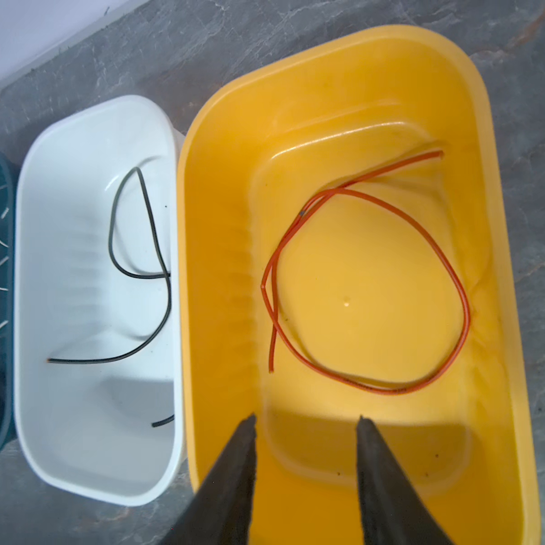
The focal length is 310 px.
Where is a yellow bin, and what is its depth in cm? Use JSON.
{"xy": [378, 97], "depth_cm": 17.7}
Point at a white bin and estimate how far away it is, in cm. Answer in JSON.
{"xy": [96, 449], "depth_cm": 23.4}
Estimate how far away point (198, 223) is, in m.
0.187
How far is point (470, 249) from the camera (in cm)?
16.1
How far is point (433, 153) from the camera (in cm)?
18.6
